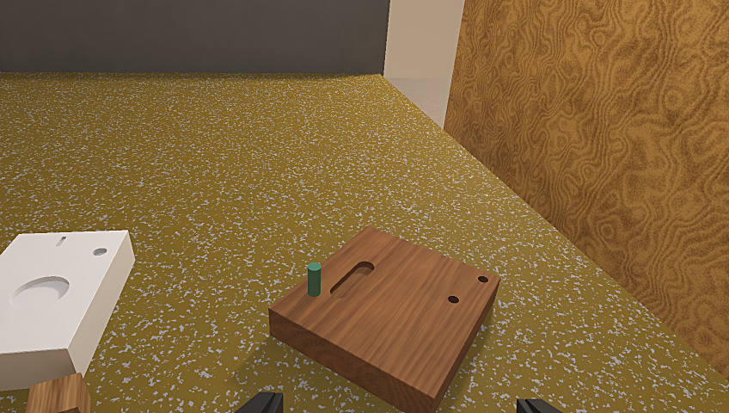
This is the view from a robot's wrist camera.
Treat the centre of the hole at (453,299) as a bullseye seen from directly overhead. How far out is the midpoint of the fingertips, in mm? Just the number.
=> 233
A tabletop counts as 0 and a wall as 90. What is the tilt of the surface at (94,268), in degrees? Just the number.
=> 0
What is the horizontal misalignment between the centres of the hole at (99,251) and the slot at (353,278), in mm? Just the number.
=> 242
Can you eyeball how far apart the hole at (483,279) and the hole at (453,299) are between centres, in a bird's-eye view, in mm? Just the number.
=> 47
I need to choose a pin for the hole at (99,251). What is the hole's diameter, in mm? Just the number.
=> 12
